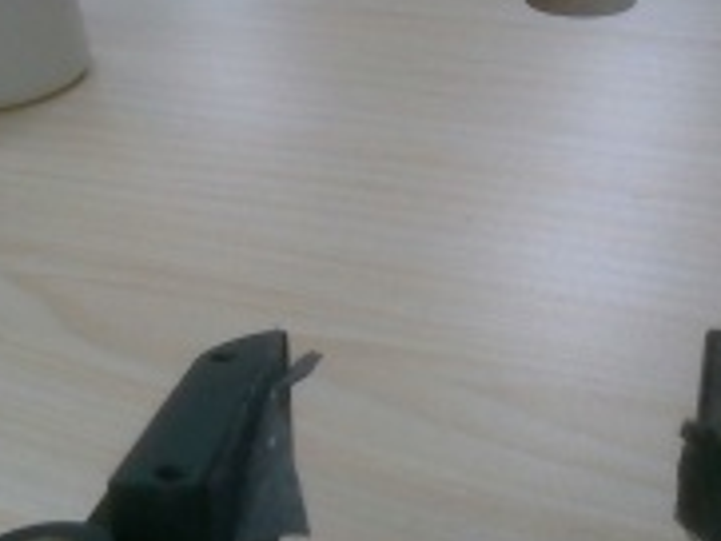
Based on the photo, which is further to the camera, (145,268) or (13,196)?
(13,196)

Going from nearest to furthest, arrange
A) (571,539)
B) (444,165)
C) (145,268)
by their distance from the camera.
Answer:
1. (571,539)
2. (145,268)
3. (444,165)

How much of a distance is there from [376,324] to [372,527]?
0.202 feet

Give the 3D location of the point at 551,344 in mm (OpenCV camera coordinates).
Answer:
(45, 17, 200)

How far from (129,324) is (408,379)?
0.07 meters

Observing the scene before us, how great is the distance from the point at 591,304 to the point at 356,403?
66mm

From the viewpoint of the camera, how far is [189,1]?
1.365 ft

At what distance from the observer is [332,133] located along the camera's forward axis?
0.30 meters

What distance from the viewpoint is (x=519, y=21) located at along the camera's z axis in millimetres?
372

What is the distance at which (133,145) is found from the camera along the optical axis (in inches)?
11.80

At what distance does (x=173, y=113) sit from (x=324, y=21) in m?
0.10

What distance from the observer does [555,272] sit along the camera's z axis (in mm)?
224

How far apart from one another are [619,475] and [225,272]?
11.8cm

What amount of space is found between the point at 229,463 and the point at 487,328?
0.14 meters

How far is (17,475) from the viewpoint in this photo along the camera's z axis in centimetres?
18.1

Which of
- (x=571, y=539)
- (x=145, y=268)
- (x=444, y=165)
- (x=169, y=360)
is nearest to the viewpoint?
(x=571, y=539)

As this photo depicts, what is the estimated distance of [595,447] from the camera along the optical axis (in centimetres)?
17.3

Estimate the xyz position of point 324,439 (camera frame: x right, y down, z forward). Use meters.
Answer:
(-0.007, 0.036, 0.182)

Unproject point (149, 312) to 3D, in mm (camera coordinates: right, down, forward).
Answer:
(-53, 11, 223)

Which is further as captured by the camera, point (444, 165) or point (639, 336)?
point (444, 165)

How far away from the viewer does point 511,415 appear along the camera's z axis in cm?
18.3

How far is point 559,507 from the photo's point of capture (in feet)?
0.53

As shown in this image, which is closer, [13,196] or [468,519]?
[468,519]
